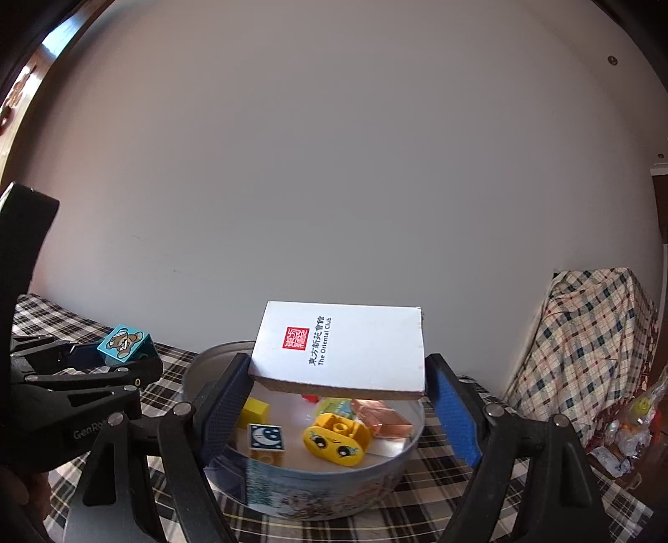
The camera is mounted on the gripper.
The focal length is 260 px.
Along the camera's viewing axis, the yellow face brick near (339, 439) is twenty centimetres out.
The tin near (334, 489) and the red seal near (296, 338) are twelve centimetres apart.
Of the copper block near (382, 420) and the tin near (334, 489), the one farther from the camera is the copper block.
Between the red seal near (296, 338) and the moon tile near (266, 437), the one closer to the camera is the red seal.
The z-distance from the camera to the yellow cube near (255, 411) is twenty-three centimetres.
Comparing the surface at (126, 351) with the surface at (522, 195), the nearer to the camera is the surface at (126, 351).
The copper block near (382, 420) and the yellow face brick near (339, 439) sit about five centimetres from each other.
